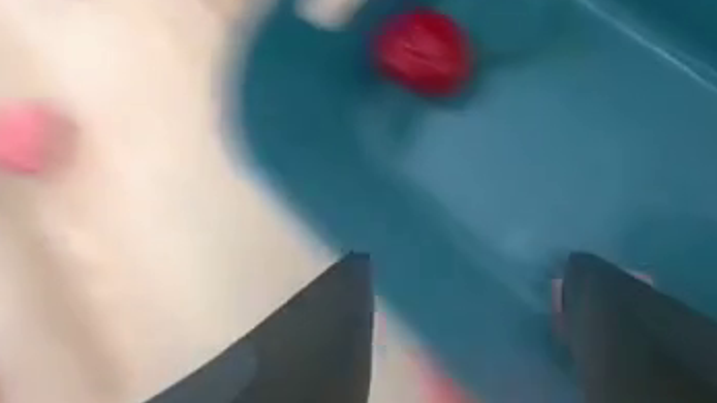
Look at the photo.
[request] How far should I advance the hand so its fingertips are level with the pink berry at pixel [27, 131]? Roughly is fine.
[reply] 6in.
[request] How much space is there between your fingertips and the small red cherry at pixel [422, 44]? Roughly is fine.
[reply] 4in.
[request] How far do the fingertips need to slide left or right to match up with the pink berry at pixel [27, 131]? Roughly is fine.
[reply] Left by 6in.
